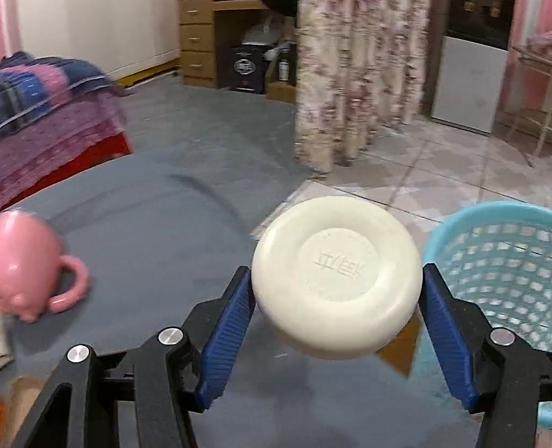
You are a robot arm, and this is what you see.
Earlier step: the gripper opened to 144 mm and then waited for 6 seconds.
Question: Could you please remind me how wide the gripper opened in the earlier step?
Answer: 144 mm.

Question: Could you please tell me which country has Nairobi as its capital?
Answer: Kenya.

Question: Depth estimate for the round white plastic lid near 336,275, please. Report lengths in millimeters. Digits only.
Answer: 104

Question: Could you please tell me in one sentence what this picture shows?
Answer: A gripper with blue-padded fingers holds a round white object above a dark grey surface, with a pink mug and a light turquoise container nearby.

Question: Between point 328,109 and point 175,83, how much farther out is the latter? Report lengths in millimeters. Digits only.
Answer: 1339

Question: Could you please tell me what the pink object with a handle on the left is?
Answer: A mug.

Question: Estimate the real-world distance between the round white plastic lid near 336,275 and point 260,197. Report lengths in millimeters. Digits only.
Answer: 1094

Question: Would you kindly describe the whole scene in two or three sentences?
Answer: In an indoor room, a gripper with black and blue fingers holds a round white object over a dark grey surface. A pink mug is on the left and a light turquoise round container is on the right. Blurred in the background are a floral curtain, a tiled floor and some wooden drawers.

